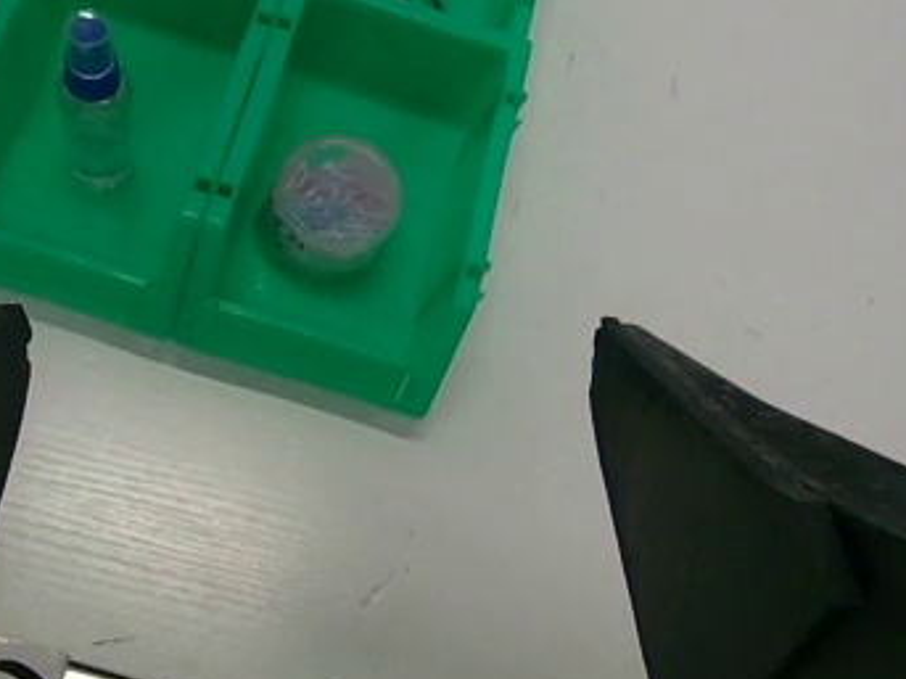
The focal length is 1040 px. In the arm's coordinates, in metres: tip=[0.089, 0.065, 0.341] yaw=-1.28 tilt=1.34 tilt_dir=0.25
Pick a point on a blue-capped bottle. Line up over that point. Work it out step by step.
Blue-capped bottle: pixel (91, 91)
Going straight down, the gripper lands at: (190, 594)
Error right in the picture ≈ -0.059 m
Error up in the picture ≈ 0.182 m
Picture right, in the arm's axes = (cos(yaw), sin(yaw)) = (cos(-1.28), sin(-1.28)) = (0.287, -0.958)
Picture up, in the arm's axes = (-sin(yaw), cos(yaw)) = (0.958, 0.287)
Move = error right · picture right + error up · picture up = -0.059 · (0.287, -0.958) + 0.182 · (0.958, 0.287) = (0.157, 0.109) m
New position = tip + move = (0.089, 0.065) + (0.157, 0.109) = (0.246, 0.174) m
Distance to move = √(0.157² + 0.109²) = 0.191 m
Already lined up (within 0.02 m)? 0.191 ≥ 0.02, so no
